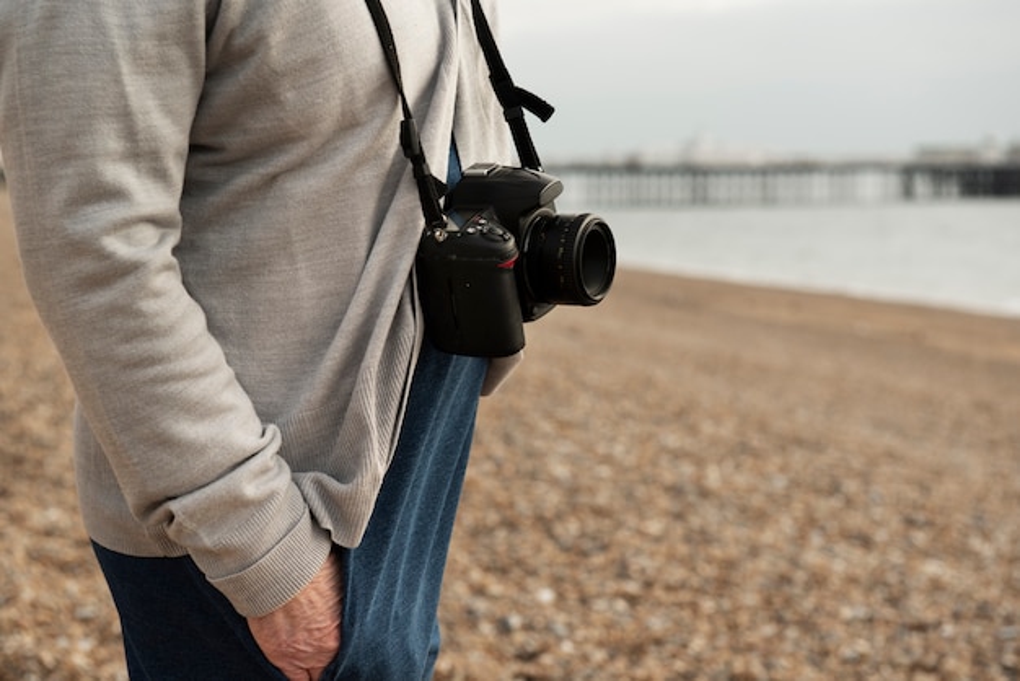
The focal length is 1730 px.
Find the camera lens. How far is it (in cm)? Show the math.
Pixel: (569, 259)
Edge pixels: (531, 224), (606, 292)
Size in the image = √((606 − 531)² + (292 − 224)²) = 101 px
Actual size ≈ 6.2 cm
Depth = focal length × actual size / size in the image = 1730 × 6.2 / 101 = 106.2 cm
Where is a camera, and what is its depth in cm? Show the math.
Pixel: (507, 261)
Edge pixels: (426, 321), (590, 214)
Size in the image = √((590 − 426)² + (321 − 214)²) = 196 px
Actual size ≈ 11.8 cm
Depth = focal length × actual size / size in the image = 1730 × 11.8 / 196 = 104.2 cm
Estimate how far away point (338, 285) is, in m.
1.01
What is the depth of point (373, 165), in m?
1.01
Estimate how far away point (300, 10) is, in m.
0.96
